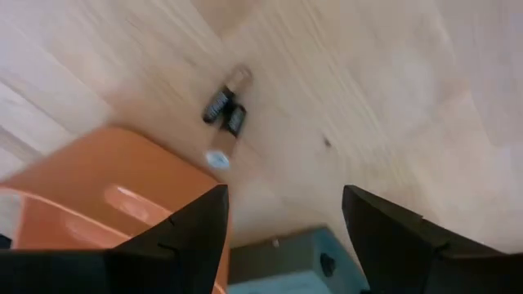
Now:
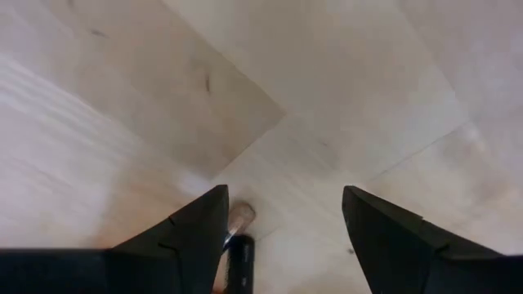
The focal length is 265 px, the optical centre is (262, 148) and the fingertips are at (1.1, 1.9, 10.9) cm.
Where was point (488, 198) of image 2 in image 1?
[446, 97]
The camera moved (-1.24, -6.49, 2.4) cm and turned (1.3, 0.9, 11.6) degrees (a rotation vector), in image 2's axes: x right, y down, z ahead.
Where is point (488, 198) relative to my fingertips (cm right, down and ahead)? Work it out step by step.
Same point in image 1: (446, 97)
Lens distortion: small
Without the rotation = (446, 97) rotated by (-1.3, -0.9, -11.6) degrees = (426, 69)
Disparity in y = 69 - 198 = -129 px
Pixels from centre = 69 - 148 = -79 px
Depth = (focal length * move down - pixels from centre * move ahead) / disparity = (265 * (-6.49) - (-79) * 2.4) / (-129) = (-1719.85 - (-189.6)) / (-129) = -1530.25 / (-129) = 11.9 cm
Right of the camera ~ 10.3 cm
Down from the camera ~ 2.3 cm
From the fingertips = (right, down, depth) - fingertips = (10.3, 2.3, 11.9) - (1.1, 1.9, 10.9) = (9.2, 0.4, 1.0) cm
Between the fingers? no
